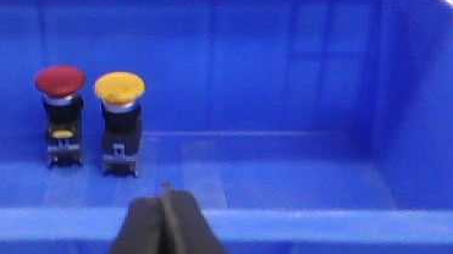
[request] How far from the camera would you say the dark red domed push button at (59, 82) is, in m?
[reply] Approximately 0.439 m.
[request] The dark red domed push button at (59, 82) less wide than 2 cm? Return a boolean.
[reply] False
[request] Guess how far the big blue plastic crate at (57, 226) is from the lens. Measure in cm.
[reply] Approximately 17.9 cm.
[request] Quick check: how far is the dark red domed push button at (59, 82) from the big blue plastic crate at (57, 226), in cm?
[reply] Approximately 26.6 cm.
